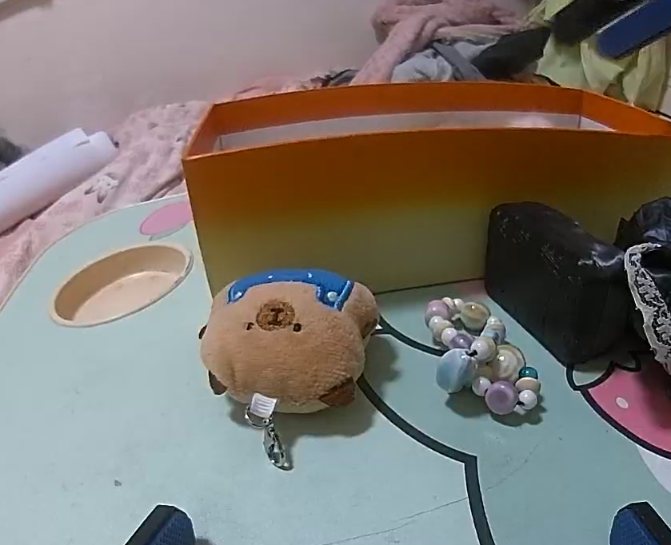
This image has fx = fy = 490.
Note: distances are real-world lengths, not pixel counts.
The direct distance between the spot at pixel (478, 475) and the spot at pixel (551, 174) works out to 12.2 cm.
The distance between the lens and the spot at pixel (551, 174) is 18.0 cm.
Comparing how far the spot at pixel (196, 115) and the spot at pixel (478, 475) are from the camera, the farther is the spot at pixel (196, 115).
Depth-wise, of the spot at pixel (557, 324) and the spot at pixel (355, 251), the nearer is the spot at pixel (557, 324).
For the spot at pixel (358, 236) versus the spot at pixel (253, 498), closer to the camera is the spot at pixel (253, 498).
